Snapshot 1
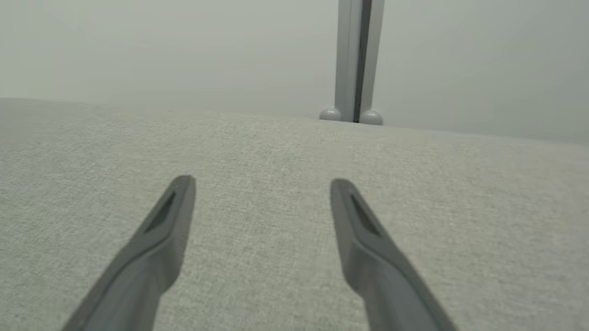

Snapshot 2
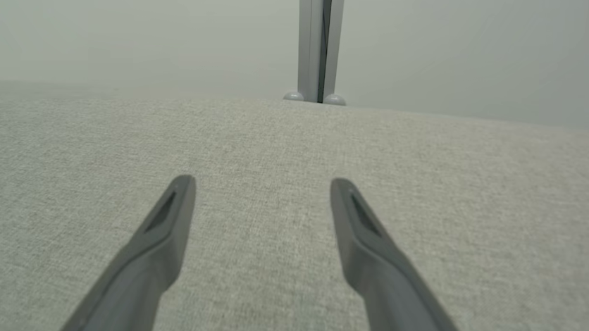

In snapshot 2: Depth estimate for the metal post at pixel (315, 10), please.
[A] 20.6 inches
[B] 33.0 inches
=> [A]
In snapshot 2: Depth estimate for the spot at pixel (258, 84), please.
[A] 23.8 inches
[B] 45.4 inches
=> [A]
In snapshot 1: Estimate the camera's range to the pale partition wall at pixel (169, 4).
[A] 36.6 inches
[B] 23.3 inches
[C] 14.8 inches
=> [B]
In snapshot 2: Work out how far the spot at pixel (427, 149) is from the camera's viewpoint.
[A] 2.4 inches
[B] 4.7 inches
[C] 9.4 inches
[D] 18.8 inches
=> [C]
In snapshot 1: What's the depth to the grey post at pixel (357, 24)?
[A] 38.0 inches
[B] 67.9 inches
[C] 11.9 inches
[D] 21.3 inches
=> [D]
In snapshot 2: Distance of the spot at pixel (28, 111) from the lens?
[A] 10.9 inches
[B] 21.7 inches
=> [A]
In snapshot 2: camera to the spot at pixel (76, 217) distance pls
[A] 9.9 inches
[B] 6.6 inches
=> [B]
